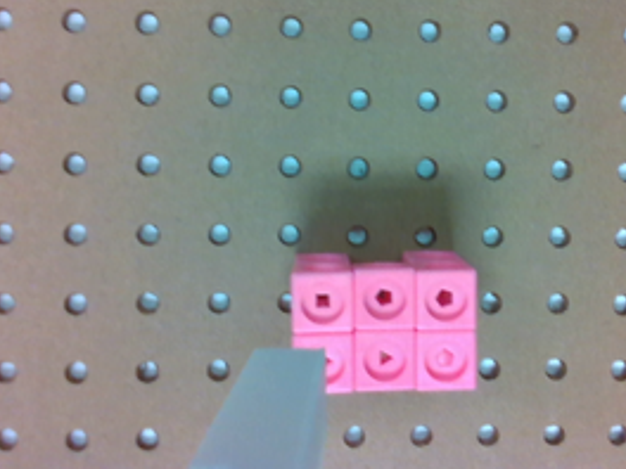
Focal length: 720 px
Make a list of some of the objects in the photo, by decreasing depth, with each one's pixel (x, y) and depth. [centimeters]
pink plastic block: [382, 292], 23.9 cm
pink plastic block: [446, 361], 23.7 cm
pink plastic block: [385, 361], 23.4 cm
pink plastic block: [444, 285], 23.2 cm
pink plastic block: [337, 349], 23.1 cm
pink plastic block: [321, 283], 23.0 cm

